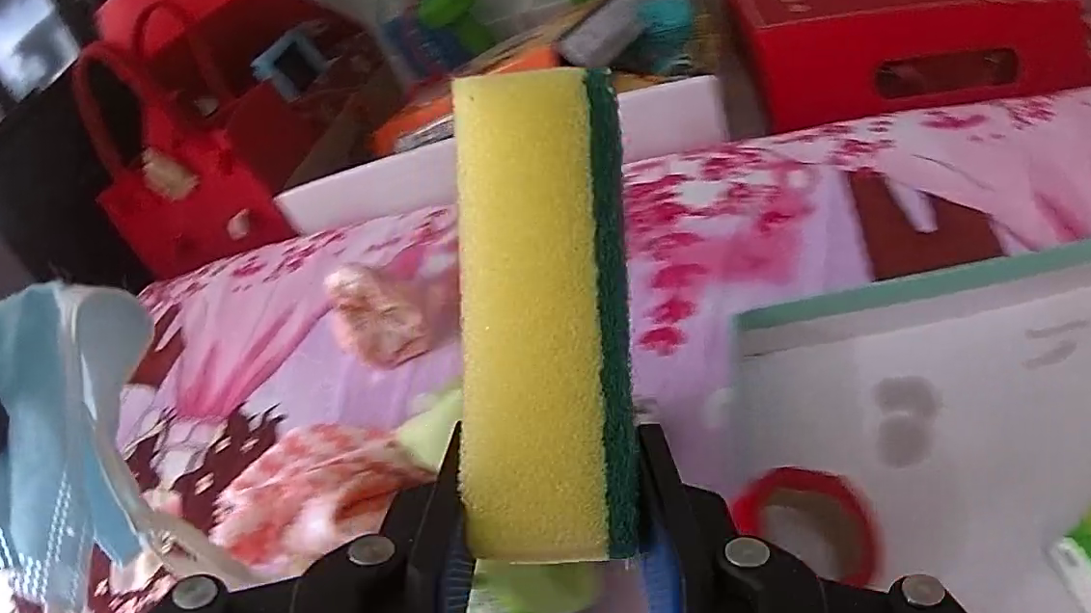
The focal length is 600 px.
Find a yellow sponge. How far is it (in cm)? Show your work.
Location: (527, 318)
Opposite edges: (461, 318), (628, 314)
Size in pixels = sqrt((628 - 461)^2 + (318 - 314)^2) = 167 px
Actual size: about 2.8 cm
Depth = focal length * actual size / size in pixels = 600 * 2.8 / 167 = 10.1 cm
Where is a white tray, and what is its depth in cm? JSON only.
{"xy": [1023, 337], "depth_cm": 20.5}
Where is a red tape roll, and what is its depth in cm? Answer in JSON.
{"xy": [811, 516], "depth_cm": 19.1}
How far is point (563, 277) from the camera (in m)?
0.097
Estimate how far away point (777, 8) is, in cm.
43.8
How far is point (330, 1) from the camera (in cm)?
68.9
